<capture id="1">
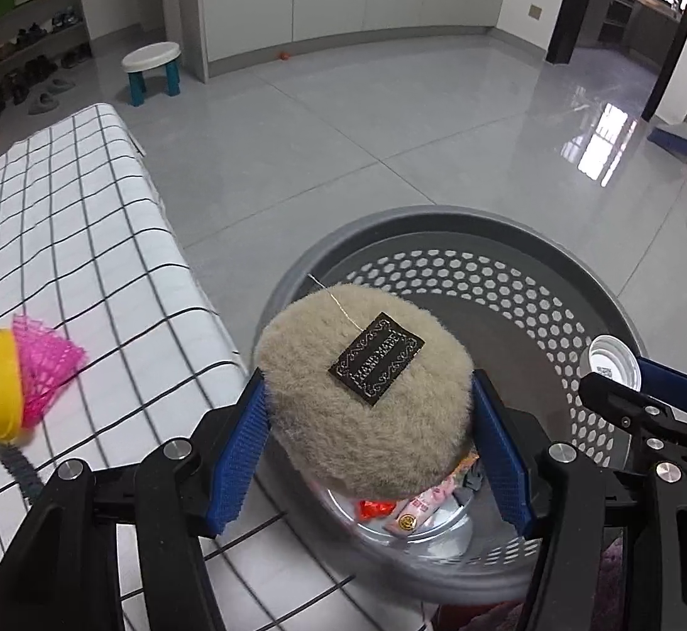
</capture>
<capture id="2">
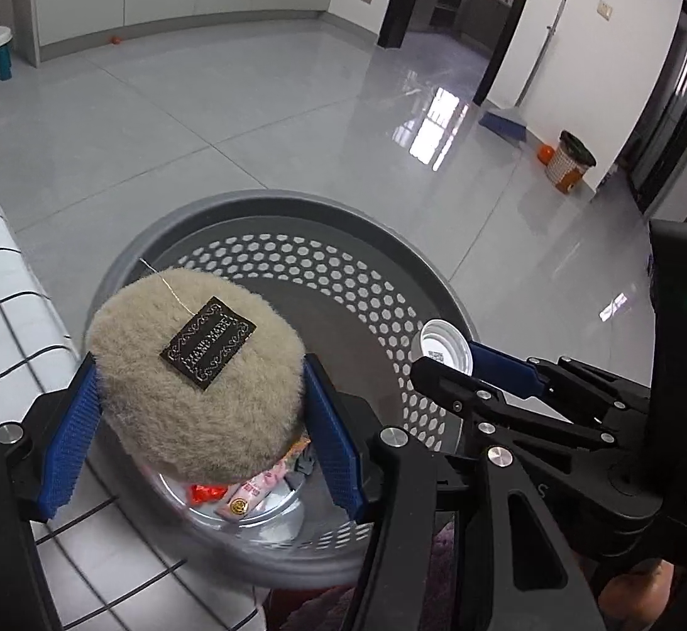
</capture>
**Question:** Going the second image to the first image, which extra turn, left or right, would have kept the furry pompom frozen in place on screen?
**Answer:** Right.

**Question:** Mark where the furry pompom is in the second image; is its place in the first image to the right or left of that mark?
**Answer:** Right.

